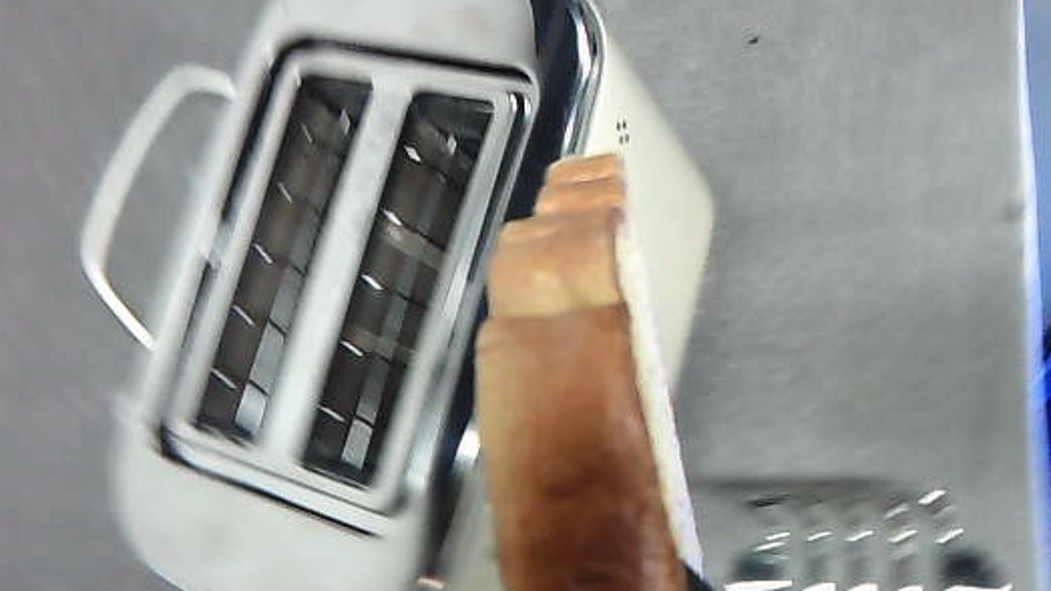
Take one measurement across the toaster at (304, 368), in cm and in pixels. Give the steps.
Actual span ≈ 25.7 cm
Opposite edges: (149, 564), (593, 8)
Apparent span = √((593 − 149)² + (564 − 8)²) = 712 px
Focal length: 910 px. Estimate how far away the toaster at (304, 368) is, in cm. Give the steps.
Distance = focal length × actual span ÷ apparent span = 910 × 25.7 ÷ 712 = 32.8 cm
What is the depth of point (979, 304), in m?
0.420
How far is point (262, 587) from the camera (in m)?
0.319
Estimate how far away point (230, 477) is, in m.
0.331
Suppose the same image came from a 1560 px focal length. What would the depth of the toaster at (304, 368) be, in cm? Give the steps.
Distance = focal length × actual span ÷ apparent span = 1560 × 25.7 ÷ 712 = 56.3 cm
